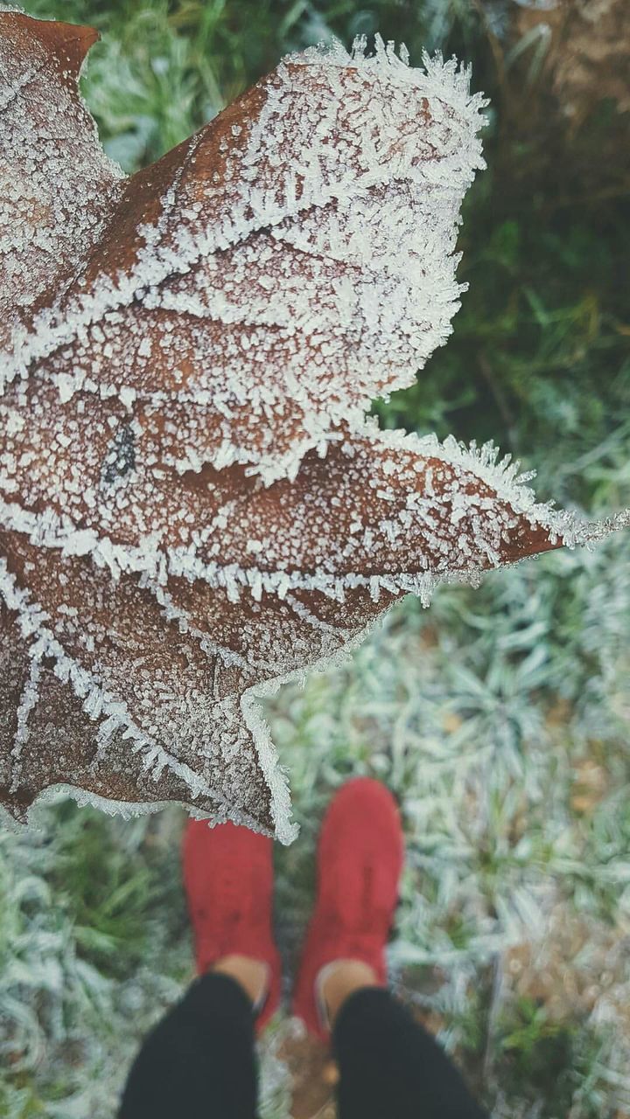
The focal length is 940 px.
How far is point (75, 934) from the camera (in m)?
0.838
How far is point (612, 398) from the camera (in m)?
0.884
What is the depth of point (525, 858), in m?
0.882
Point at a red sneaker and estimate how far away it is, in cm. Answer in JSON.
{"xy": [352, 892], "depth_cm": 90.4}
